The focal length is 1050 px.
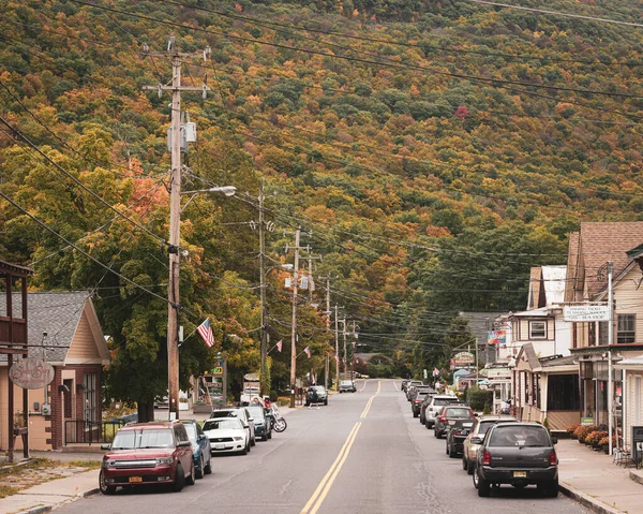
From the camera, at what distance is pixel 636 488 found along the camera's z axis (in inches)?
920

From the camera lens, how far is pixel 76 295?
3900 centimetres

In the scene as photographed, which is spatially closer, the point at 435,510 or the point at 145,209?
the point at 435,510

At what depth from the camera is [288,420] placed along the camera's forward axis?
6512 cm

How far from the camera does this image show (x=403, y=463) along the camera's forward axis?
3234cm

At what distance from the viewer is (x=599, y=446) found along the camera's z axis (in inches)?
1452

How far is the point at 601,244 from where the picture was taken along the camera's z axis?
46.4 m

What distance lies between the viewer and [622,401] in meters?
34.1

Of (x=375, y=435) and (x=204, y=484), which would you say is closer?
(x=204, y=484)

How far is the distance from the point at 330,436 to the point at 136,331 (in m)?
11.4

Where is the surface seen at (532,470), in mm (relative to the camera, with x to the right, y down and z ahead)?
(4543, 4601, 22547)

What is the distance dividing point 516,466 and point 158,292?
21367 millimetres

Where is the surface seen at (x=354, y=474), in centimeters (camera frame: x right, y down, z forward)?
(88, 583, 2800)

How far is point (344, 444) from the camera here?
4091 cm

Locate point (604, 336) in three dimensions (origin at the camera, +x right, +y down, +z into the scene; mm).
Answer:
(11943, 3341, 44031)

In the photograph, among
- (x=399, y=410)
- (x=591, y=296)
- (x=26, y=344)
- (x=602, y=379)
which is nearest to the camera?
(x=26, y=344)

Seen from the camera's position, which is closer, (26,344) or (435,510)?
(435,510)

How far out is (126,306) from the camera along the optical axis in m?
42.0

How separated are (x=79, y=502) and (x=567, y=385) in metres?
33.1

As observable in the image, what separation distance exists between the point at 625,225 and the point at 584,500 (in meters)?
27.9

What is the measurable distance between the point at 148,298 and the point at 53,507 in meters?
20.5

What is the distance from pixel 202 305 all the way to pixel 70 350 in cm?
857

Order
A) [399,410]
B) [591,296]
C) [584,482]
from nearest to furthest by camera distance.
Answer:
1. [584,482]
2. [591,296]
3. [399,410]
